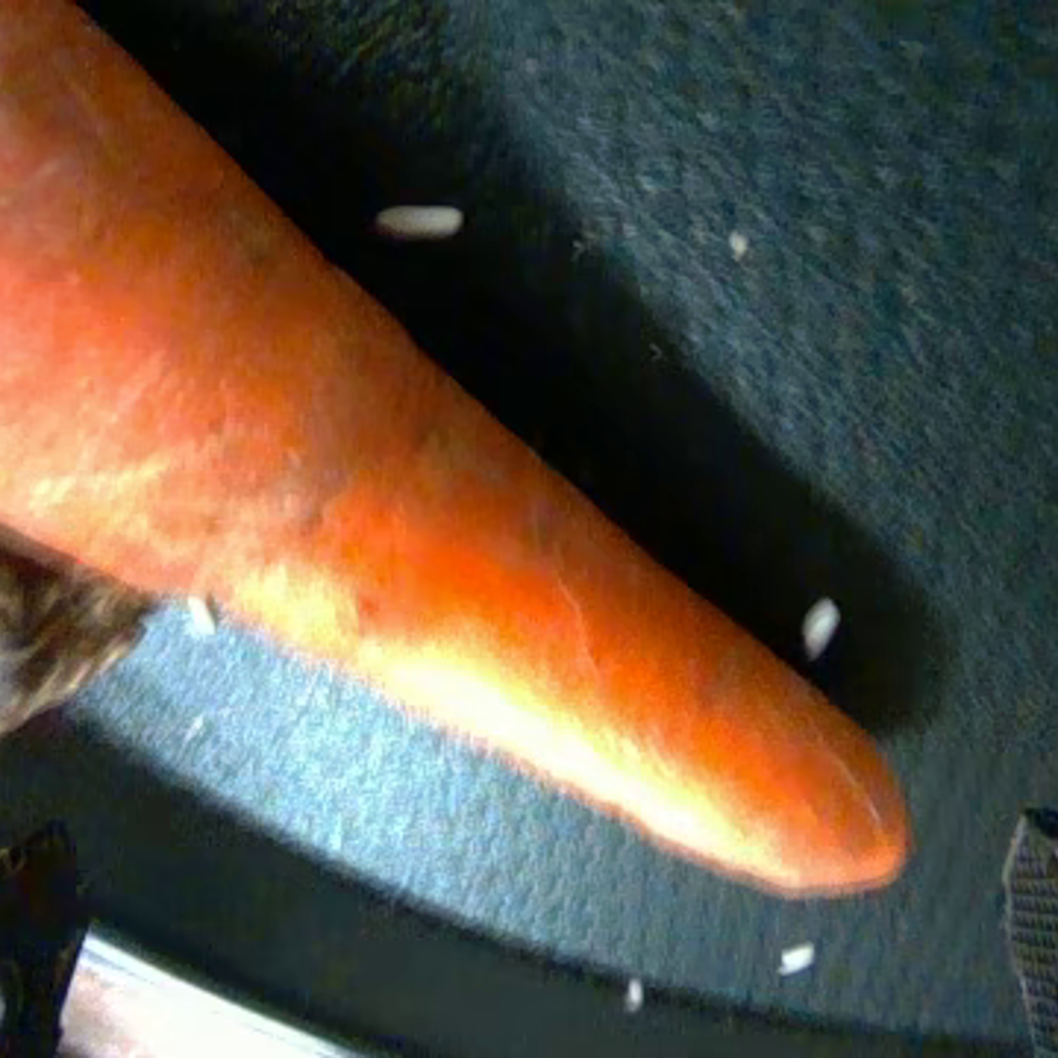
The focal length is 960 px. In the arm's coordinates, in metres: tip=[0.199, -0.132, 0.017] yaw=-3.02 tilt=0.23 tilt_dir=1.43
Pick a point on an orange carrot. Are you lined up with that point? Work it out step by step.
Orange carrot: at (327, 483)
Going straight down, the gripper lands at: (557, 674)
Gap right in the image ≈ -0.017 m
Gap up in the image ≈ 0.042 m
Image right, in the arm's axes = (cos(yaw), sin(yaw)) = (cos(-3.02), sin(-3.02)) = (-0.993, -0.121)
Image up, in the arm's axes = (-sin(yaw), cos(yaw)) = (0.121, -0.993)
Move = gap right × image right + gap up × image up = -0.017 × (-0.993, -0.121) + 0.042 × (0.121, -0.993) = (0.022, -0.040) m
Target = tip + move = (0.199, -0.132) + (0.022, -0.040) = (0.221, -0.172) m
Distance to move = √(0.022² + (-0.040)²) = 0.046 m
Lined up (within 0.02 m)? 0.046 ≥ 0.02, so no
